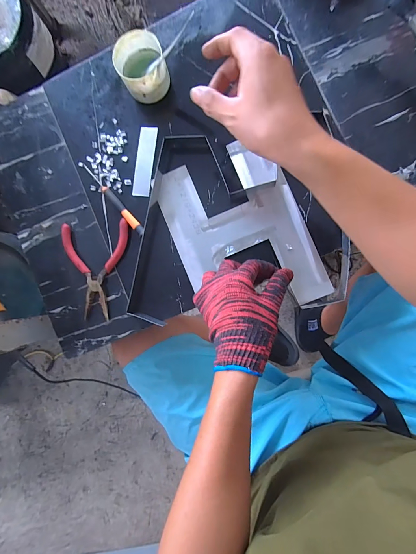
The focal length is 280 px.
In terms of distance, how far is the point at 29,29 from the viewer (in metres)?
0.806

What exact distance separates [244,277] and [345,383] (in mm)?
285

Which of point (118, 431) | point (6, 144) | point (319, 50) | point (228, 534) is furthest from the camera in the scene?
point (118, 431)

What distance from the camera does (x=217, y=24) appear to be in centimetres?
41.2

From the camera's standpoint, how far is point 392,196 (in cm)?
23.5

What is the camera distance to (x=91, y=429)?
103.2cm

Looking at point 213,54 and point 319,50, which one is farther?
point 319,50

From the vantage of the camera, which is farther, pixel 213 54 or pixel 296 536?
pixel 213 54

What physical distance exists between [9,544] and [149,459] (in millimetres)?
632

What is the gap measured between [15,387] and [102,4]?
147.4cm

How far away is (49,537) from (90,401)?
52.2cm

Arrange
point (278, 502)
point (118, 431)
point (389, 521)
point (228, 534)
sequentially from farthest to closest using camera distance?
1. point (118, 431)
2. point (278, 502)
3. point (228, 534)
4. point (389, 521)

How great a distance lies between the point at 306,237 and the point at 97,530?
1.270 m

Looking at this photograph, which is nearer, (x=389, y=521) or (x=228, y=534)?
(x=389, y=521)

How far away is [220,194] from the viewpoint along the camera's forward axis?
40.9 cm

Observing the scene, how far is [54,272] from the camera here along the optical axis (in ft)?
1.443

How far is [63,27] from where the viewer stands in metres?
1.078

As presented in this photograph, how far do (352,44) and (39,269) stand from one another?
0.558m

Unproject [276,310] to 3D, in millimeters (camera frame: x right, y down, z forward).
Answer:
(81, 40, 334)

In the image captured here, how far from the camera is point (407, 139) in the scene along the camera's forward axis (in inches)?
14.86

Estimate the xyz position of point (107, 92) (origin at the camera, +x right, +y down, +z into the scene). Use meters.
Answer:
(-0.152, -0.280, 0.429)

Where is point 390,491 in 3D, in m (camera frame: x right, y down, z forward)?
(0.170, 0.199, 0.263)

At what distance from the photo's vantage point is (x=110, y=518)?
1.012 meters
